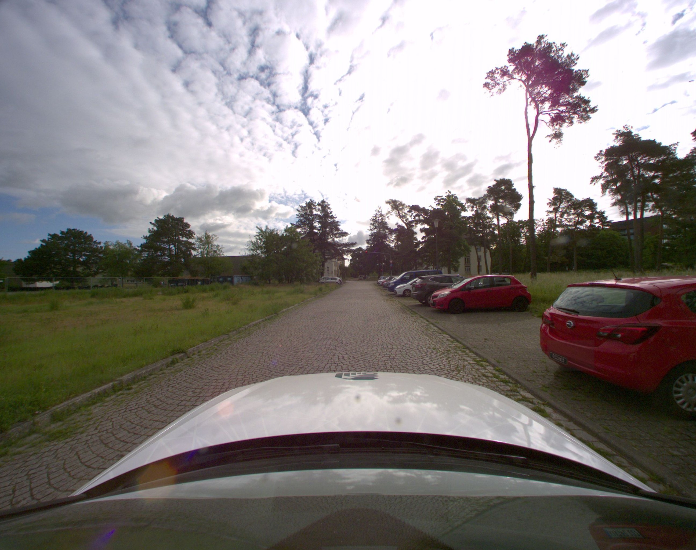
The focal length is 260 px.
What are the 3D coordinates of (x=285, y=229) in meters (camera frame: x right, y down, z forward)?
(-11.36, -7.26, 43.55)

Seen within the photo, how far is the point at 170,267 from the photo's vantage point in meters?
69.1

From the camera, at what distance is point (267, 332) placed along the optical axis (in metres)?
7.63

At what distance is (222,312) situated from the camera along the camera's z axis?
11362mm

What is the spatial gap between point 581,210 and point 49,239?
133m

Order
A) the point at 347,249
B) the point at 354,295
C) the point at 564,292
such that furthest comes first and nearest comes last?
the point at 347,249 > the point at 354,295 > the point at 564,292

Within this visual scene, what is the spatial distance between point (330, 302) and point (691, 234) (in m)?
110

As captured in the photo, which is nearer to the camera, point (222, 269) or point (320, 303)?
point (320, 303)

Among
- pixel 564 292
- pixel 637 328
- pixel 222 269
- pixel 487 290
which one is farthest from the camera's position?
pixel 222 269

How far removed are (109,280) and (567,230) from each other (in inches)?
4633

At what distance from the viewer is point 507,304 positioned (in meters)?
10.3

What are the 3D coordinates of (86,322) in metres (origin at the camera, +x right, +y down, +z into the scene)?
(-10.46, 1.88, 10.21)

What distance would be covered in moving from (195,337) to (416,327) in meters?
6.01

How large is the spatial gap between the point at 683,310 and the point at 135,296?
29.2 metres

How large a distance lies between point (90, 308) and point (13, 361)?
1360 centimetres

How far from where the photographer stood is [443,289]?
11.1 metres

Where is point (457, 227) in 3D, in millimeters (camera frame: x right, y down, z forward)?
(22807, -9796, 56713)

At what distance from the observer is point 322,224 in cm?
6169

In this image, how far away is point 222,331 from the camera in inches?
289

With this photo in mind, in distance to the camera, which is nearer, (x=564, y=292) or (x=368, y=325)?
(x=564, y=292)

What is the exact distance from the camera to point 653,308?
296cm

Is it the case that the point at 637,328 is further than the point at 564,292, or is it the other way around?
the point at 564,292

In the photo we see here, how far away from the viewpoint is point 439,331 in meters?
7.37
